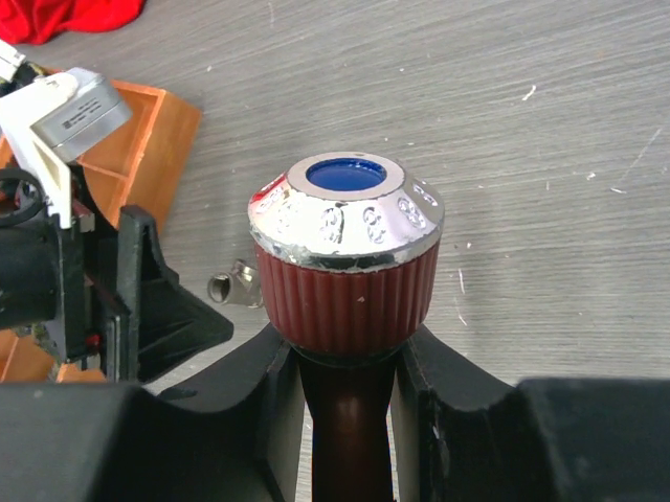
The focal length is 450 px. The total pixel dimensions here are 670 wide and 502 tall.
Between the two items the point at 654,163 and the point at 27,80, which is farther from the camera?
the point at 654,163

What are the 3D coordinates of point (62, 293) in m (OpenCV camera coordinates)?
(-0.136, 0.021, 0.231)

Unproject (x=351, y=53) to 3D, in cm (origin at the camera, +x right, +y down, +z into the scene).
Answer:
(1.4, -16.6, 38.1)

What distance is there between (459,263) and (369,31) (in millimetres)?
211

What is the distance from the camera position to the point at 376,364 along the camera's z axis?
0.322 feet

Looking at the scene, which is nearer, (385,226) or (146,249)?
(385,226)

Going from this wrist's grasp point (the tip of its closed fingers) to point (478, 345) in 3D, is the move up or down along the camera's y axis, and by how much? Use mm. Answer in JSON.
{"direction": "down", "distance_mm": 42}

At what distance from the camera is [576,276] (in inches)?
10.61

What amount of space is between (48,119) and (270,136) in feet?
0.707

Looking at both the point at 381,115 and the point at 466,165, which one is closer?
the point at 466,165

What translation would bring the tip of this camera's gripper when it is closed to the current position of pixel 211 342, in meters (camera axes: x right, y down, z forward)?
(-0.084, 0.040, 0.151)

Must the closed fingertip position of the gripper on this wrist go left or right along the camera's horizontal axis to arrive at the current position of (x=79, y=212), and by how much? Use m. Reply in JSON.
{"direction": "left", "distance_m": 0.128}

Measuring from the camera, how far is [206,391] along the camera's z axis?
0.247 feet

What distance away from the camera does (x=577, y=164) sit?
0.280 metres

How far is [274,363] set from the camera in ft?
0.298

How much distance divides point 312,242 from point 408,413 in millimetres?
33

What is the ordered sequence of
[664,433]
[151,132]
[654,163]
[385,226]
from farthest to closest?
[151,132] > [654,163] > [385,226] > [664,433]

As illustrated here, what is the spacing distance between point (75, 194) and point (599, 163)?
0.311 m

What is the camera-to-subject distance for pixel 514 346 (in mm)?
280

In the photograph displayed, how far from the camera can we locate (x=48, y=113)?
21.0 centimetres

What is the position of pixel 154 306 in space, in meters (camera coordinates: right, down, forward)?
(-0.101, 0.032, 0.259)

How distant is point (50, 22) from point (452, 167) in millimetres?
575

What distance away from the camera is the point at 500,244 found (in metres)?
0.295

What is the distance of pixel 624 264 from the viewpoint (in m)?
0.258

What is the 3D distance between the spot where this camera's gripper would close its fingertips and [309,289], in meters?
0.069

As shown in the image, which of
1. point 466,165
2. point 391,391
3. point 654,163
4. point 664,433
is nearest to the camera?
point 664,433

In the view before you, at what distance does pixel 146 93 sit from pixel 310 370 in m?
0.406
